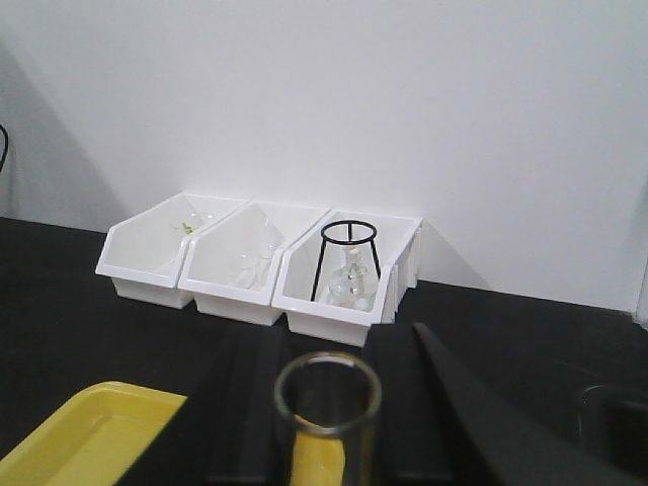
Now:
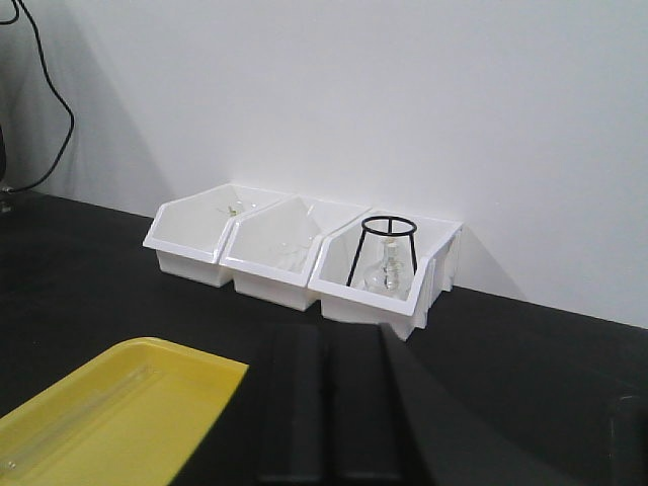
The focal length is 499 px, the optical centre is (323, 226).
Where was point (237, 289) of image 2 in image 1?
[199, 309]
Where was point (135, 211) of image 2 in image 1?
[85, 226]
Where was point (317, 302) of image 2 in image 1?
[283, 315]
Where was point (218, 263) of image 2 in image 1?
[177, 287]
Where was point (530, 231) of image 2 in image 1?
[488, 222]
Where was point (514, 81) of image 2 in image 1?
[462, 74]
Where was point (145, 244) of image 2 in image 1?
[98, 271]
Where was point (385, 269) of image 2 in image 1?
[349, 277]
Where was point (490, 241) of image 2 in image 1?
[451, 234]
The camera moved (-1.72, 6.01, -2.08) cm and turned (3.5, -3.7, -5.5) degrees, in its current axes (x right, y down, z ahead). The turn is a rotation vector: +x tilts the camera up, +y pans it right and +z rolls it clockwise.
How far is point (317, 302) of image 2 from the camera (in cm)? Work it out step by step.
Same point in image 1: (283, 315)
Lens distortion: small
Corrected for the turn = (283, 315) rotated by (-3.5, 3.7, 5.5) degrees = (305, 344)
Shift in y = 344 − 302 = 42 px
Pixels from centre = 344 − 226 = 118 px
Depth = (focal length × move down − pixels from centre × move ahead) / shift = (499 × 6.01 − 118 × (-2.08)) / 42 = (2998.99 − (-245.44)) / 42 = 3244.43 / 42 = 77.2 cm
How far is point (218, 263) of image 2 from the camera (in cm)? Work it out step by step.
Same point in image 1: (177, 287)
Lens distortion: small
Corrected for the turn = (177, 287) rotated by (-3.5, 3.7, 5.5) degrees = (204, 304)
Shift in y = 304 − 263 = 41 px
Pixels from centre = 304 − 226 = 78 px
Depth = (focal length × move down − pixels from centre × move ahead) / shift = (499 × 6.01 − 78 × (-2.08)) / 41 = (2998.99 − (-162.24)) / 41 = 3161.23 / 41 = 77.1 cm
